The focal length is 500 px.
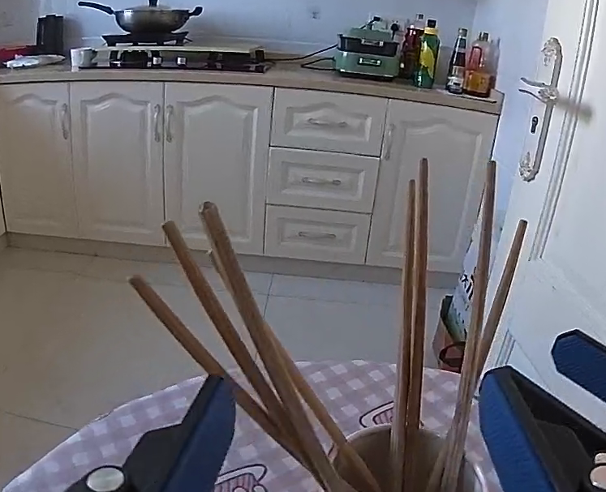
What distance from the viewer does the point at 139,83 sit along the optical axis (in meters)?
1.70

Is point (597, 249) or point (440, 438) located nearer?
point (440, 438)

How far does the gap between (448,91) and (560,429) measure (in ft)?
6.14

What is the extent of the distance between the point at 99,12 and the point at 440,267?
6.360ft

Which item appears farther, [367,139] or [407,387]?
[367,139]

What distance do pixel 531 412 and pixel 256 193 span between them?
180.7 centimetres

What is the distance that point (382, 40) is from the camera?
1717 millimetres

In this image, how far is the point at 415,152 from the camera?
175.4 centimetres

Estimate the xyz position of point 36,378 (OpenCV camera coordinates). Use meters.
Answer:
(-0.818, 0.390, 1.329)

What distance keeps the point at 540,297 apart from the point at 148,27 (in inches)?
69.21

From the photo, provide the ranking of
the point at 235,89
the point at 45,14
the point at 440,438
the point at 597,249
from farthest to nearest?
the point at 45,14 → the point at 235,89 → the point at 597,249 → the point at 440,438

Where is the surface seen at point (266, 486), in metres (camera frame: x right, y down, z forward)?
(-0.029, 0.167, 0.321)

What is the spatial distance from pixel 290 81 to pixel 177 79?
1.341 ft

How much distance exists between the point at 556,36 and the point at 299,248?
1387 mm

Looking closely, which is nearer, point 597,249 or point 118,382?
point 597,249

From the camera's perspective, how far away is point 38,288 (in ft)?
5.77

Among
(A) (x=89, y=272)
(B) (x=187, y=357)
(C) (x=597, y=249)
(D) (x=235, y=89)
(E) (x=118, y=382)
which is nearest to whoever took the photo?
(C) (x=597, y=249)

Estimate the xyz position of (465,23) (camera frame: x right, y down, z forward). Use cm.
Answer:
(69.7, -99.4, 198.7)

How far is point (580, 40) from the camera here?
631 millimetres

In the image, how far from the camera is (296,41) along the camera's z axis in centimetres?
210.6

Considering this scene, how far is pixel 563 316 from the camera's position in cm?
68.7

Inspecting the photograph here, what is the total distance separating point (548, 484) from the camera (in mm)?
69

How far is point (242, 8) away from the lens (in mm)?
2046
